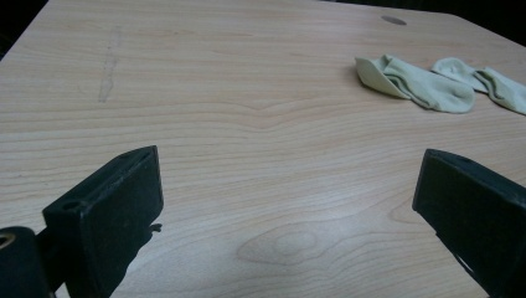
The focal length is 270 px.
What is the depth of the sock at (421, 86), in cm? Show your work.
True size ≈ 13.2 cm
Edge pixels: (356, 62), (473, 105)
Size in pixels = √((473 − 356)² + (105 − 62)²) = 125 px
Distance from the camera = focal length × true size ÷ size in pixels = 270 × 13.2 ÷ 125 = 28.5 cm
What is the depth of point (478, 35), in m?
0.544
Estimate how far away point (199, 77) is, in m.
0.255
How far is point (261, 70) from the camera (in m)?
0.285
